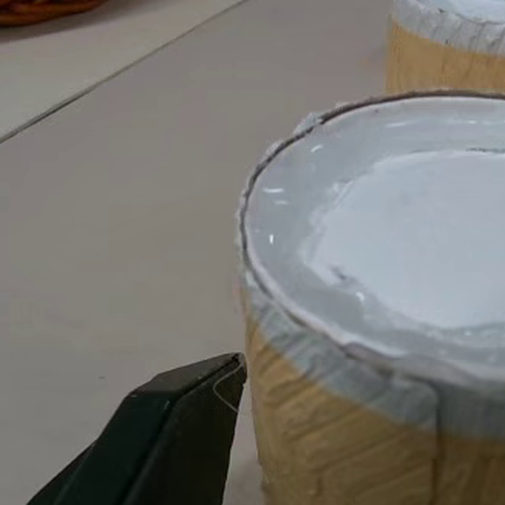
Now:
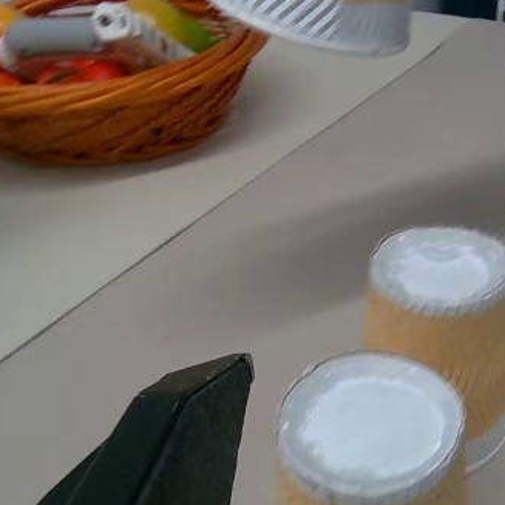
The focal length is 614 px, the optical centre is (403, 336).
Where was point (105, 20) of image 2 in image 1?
out of view
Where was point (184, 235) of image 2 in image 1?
[75, 105]
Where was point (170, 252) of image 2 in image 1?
[55, 127]
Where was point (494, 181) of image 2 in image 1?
hidden
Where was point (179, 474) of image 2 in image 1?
on the gripper
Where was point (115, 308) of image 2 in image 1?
out of view
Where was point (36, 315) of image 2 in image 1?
out of view
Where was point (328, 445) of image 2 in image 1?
[385, 281]
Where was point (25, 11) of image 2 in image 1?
out of view
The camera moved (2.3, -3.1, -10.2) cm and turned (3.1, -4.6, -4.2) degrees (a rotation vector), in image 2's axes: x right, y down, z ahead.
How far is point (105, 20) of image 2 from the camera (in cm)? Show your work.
Same point in image 1: out of view, so can't triangulate
Estimated depth: about 42.7 cm
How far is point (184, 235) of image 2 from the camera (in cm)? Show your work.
Same point in image 1: (75, 105)
Lens distortion: small
Without the rotation = (75, 105) rotated by (-3.1, 4.6, 4.2) degrees = (157, 130)
Parallax in y = 130 - 235 = -105 px
Pixels from centre = 130 - 336 = -206 px
Depth = (focal length * move down - pixels from centre * move ahead) / parallax = (614 * (-3.1) - (-206) * (-10.2)) / (-105) = (-1903.4 - 2101.2) / (-105) = -4004.6 / (-105) = 38.1 cm
